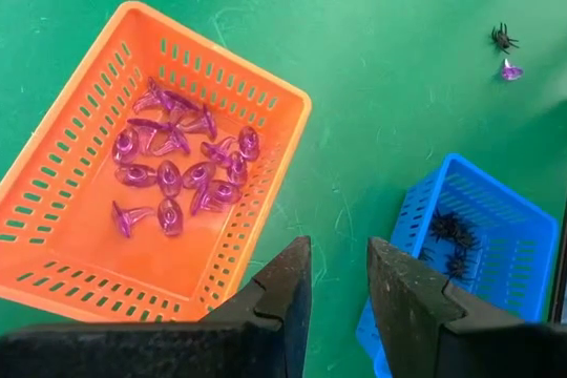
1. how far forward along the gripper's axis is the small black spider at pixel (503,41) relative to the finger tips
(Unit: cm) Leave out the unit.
28.4
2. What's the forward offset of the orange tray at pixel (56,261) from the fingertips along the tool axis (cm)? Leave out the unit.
6.7
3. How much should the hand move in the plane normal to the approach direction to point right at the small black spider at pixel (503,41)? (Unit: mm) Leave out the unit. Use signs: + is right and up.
[189, 83]
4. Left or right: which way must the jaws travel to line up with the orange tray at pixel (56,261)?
left
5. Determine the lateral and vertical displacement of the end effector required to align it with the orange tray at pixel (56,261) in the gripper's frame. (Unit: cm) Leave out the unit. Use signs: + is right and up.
[-15.3, -4.6]
